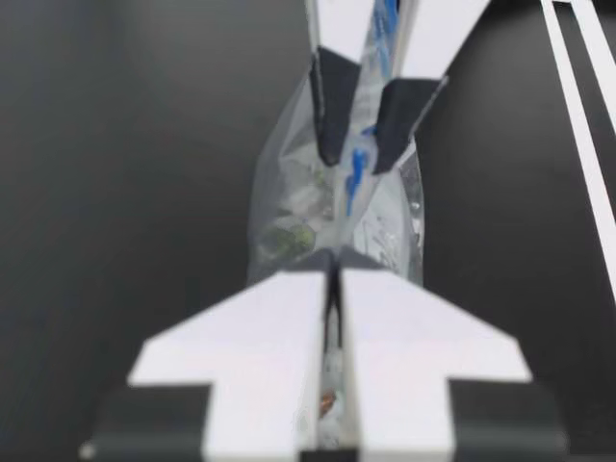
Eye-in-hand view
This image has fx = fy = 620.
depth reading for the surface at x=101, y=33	373 mm
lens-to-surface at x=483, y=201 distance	322 mm
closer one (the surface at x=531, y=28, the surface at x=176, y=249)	the surface at x=176, y=249
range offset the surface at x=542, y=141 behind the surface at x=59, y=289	64 mm
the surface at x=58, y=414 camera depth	243 mm
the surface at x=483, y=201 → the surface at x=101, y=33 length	248 mm
